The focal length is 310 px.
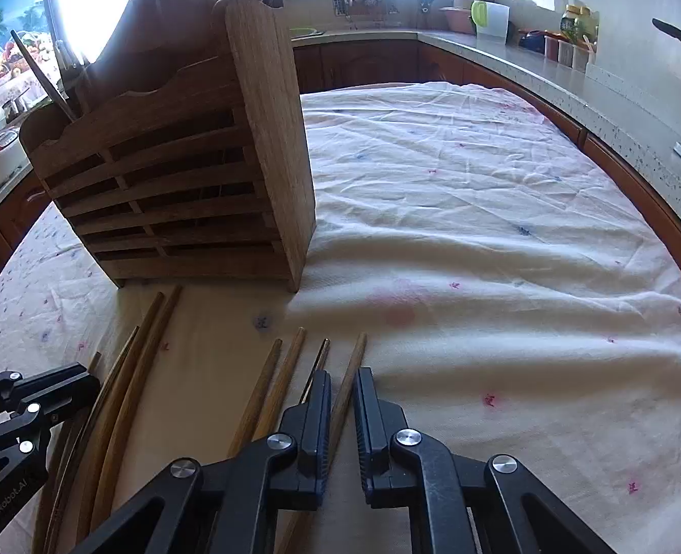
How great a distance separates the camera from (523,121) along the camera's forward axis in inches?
12.27

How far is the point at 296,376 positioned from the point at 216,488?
0.239 ft

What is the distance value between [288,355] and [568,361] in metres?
0.132

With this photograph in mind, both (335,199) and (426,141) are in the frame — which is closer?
(335,199)

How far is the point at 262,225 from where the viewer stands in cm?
13.2

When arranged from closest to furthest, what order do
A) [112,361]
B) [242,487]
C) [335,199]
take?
[242,487], [112,361], [335,199]

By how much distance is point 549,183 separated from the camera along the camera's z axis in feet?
0.698

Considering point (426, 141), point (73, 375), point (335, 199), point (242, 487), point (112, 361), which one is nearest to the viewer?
point (242, 487)

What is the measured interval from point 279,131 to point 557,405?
0.169m

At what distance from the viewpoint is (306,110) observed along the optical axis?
1.148 ft

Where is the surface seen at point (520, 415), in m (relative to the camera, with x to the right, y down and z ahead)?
(0.075, 0.056, 0.105)

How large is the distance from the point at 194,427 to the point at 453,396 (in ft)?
0.367

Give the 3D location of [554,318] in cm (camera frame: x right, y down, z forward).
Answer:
(10.9, 1.9, 13.2)

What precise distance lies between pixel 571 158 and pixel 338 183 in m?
0.249

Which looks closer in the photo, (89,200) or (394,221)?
(89,200)

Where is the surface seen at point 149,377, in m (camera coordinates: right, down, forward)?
(-0.098, 0.050, 0.134)

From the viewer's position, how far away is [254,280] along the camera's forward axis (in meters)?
0.170

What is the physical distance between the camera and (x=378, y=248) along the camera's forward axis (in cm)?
17.5

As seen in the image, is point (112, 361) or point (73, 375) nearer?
point (73, 375)

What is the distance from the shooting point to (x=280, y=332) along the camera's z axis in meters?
0.146

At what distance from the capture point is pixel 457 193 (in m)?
0.207

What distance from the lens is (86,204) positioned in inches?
5.05

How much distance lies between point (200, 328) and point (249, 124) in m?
0.106
